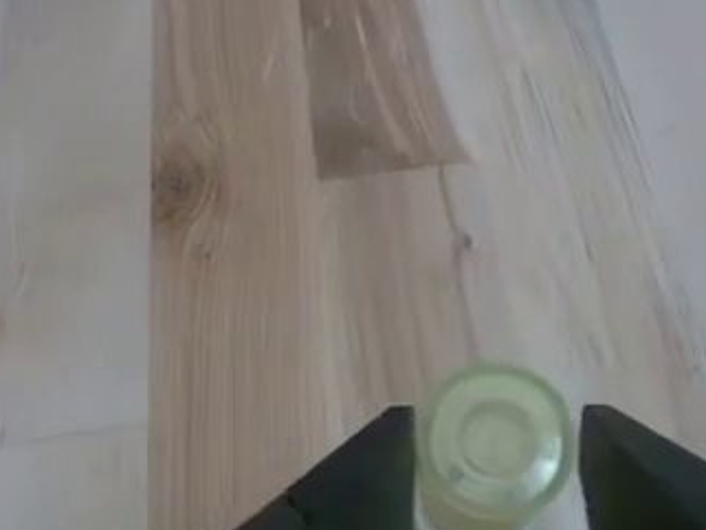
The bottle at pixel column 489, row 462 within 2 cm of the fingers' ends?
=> yes
